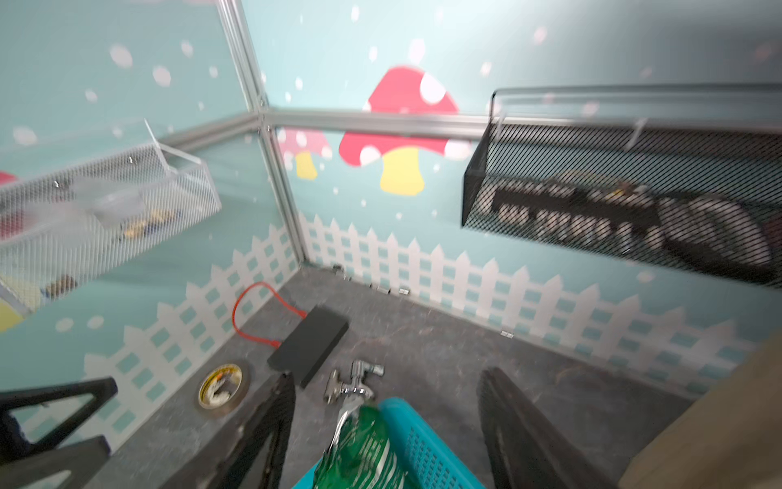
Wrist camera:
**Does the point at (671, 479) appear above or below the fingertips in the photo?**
below

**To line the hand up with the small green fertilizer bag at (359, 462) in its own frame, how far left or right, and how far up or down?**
3.3 centimeters left; 29.3 centimeters down

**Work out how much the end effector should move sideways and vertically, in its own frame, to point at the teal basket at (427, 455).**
5.9 centimeters right; 34.8 centimeters down

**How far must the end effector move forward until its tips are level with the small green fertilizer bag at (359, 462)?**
12.2 centimeters

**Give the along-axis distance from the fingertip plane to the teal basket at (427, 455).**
15.7 centimeters

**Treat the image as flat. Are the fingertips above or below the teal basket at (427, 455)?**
above

